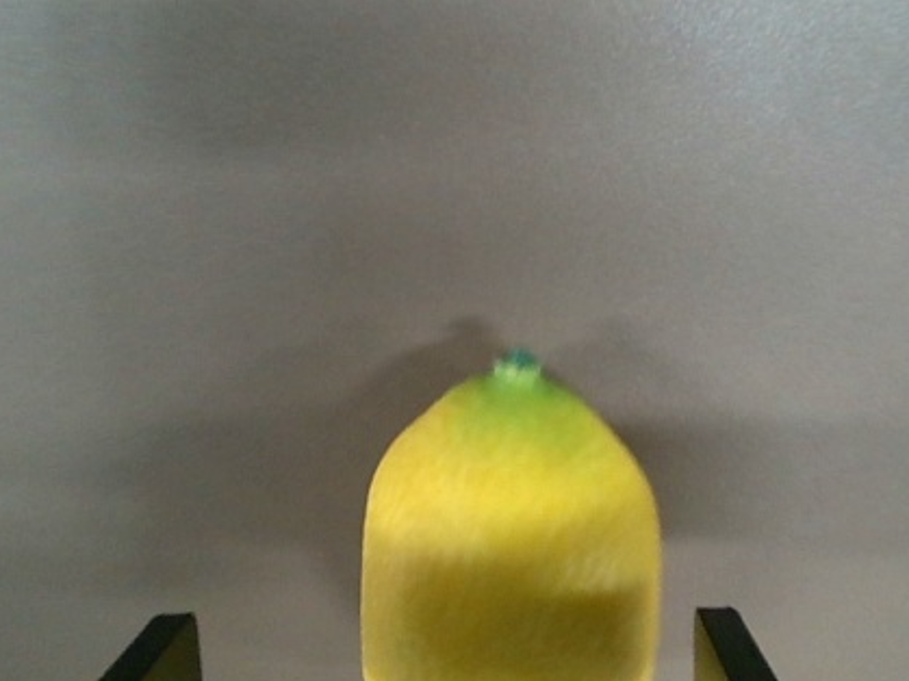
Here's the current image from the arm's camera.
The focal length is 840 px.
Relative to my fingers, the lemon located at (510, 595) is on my right.
